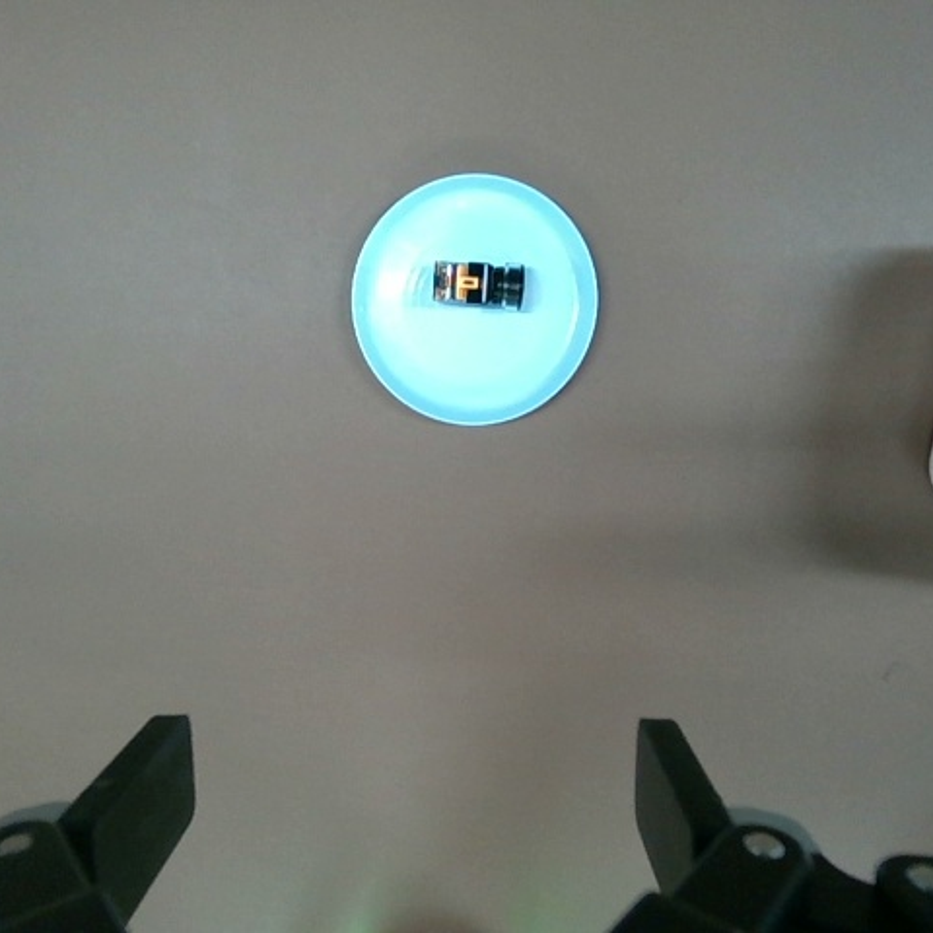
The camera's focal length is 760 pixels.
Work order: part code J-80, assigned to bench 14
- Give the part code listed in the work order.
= J-80
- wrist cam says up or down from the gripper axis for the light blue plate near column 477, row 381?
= up
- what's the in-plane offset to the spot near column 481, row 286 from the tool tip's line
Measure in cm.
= right by 2.3, up by 16.5
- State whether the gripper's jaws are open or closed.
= They are open.
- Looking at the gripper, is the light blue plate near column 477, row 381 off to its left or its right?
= right
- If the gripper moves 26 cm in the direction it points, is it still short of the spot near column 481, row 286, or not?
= Yes
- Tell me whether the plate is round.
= Yes, the plate is round.
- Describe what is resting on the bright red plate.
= The plate is light blue rather than red, and a small dark item with an orange marking rests on it.
